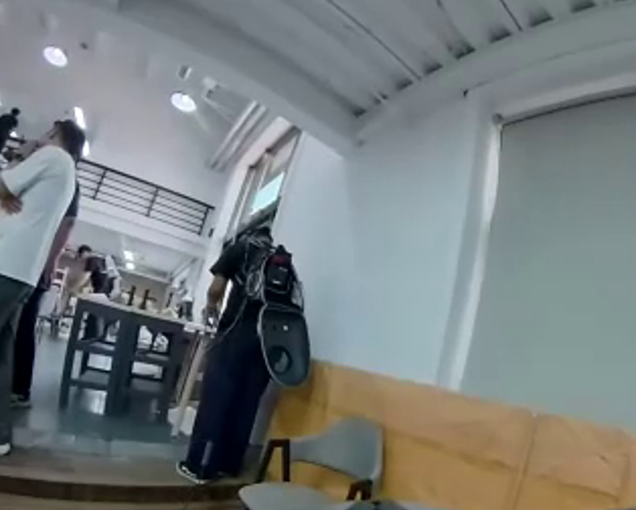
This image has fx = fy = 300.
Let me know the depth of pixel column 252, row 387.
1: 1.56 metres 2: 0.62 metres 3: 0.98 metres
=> 1: 1.56 metres
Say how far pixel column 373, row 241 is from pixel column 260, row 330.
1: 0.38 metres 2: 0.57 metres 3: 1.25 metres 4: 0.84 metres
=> 4: 0.84 metres
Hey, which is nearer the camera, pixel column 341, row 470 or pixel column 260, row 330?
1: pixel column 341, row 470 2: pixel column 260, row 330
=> 1: pixel column 341, row 470
